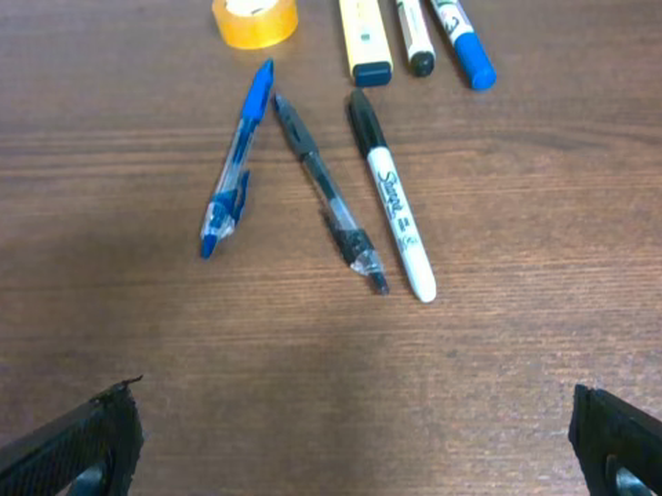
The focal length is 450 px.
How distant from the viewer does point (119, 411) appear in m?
0.090

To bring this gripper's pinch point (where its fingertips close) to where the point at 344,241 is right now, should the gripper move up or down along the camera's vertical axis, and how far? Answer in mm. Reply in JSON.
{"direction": "up", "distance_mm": 37}

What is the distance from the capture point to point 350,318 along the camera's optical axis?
19.9cm

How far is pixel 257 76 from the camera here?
276 mm

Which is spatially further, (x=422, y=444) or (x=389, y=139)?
(x=389, y=139)

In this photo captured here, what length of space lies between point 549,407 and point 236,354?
0.428 feet

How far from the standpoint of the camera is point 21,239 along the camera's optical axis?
239 mm

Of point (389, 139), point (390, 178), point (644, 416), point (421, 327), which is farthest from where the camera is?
point (389, 139)

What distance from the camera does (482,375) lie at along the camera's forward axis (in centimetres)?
18.1

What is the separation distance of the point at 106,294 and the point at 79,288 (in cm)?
1.5

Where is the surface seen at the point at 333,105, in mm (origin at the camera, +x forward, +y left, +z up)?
(270, -2, 86)

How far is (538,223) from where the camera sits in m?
0.214

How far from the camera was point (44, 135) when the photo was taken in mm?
278

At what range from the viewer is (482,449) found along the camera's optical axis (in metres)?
0.167

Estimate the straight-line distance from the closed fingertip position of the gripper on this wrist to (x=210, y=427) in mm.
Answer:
108

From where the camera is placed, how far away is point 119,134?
10.75 inches

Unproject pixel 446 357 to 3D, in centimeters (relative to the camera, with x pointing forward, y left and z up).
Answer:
(18.6, -4.9, -4.6)

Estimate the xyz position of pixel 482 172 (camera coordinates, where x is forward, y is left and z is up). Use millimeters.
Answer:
(233, -81, 40)

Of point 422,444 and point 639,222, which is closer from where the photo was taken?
point 422,444

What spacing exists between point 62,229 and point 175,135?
0.079 m

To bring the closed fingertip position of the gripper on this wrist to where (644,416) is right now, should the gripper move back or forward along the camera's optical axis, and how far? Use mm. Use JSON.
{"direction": "back", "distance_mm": 21}

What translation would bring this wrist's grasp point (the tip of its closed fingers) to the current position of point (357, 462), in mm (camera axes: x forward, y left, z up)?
(74, -4, -47)

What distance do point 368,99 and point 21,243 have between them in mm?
204

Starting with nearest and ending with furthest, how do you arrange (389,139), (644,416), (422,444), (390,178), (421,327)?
(644,416)
(422,444)
(421,327)
(390,178)
(389,139)

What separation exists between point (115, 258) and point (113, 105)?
115 millimetres

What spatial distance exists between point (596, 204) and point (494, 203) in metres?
0.051

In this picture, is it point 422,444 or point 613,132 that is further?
point 613,132
